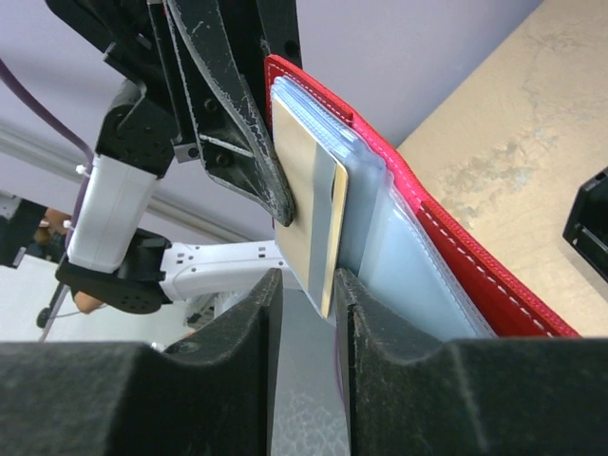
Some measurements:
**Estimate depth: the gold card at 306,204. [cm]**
The depth is 14.6 centimeters.

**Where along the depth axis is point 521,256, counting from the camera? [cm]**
Point 521,256 sits about 42.1 centimeters away.

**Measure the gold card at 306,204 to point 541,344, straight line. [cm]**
About 11.6 centimeters.

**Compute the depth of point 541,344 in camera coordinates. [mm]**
Its depth is about 34 millimeters.

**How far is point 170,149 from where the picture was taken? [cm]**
Maybe 30.3 centimeters.

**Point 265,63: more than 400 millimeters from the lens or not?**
No

